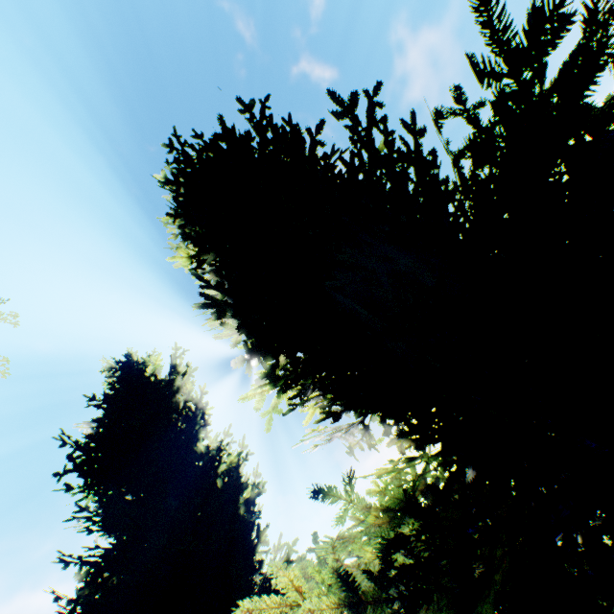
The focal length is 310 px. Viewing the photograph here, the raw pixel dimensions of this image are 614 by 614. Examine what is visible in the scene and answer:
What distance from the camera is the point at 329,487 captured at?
1670 mm

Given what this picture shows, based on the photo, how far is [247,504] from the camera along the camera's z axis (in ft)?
19.9

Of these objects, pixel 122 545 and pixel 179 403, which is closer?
pixel 122 545

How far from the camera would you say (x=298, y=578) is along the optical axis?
1798mm

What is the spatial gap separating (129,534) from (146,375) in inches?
162

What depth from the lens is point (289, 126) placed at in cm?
591

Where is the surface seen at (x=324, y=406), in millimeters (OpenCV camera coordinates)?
(219, 1226, 3789)

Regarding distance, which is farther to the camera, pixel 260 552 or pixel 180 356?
pixel 180 356

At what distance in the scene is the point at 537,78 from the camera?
2.28 metres

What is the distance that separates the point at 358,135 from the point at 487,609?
13.6 ft

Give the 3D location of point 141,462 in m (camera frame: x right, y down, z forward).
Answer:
(-3.89, 3.67, 7.22)

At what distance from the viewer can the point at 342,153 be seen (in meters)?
4.89

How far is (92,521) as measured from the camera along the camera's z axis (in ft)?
22.1

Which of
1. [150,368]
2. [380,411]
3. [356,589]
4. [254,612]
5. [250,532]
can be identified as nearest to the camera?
[356,589]

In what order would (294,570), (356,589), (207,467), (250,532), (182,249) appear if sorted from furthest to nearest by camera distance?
(207,467) > (250,532) > (182,249) > (294,570) > (356,589)

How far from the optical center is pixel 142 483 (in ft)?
24.1

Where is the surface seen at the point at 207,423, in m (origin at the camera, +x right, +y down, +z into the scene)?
(-2.79, 3.27, 8.62)

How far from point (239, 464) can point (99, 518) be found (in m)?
3.33

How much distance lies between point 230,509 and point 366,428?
14.0ft

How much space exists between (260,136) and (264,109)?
7.08 feet

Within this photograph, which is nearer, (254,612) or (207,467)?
(254,612)

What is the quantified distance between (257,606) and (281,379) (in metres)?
1.91

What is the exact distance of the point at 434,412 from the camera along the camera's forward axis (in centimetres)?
215
